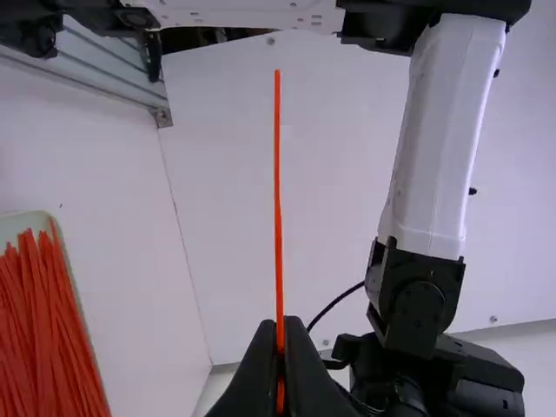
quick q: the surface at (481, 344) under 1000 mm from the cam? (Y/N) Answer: Y
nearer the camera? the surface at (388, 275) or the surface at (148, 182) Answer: the surface at (388, 275)
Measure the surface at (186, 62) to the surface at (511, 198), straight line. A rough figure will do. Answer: roughly 795 mm
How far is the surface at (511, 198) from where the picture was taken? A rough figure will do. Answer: roughly 769 mm
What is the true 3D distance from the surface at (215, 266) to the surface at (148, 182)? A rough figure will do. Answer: roughly 260 mm
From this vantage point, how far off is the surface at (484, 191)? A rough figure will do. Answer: roughly 772 mm
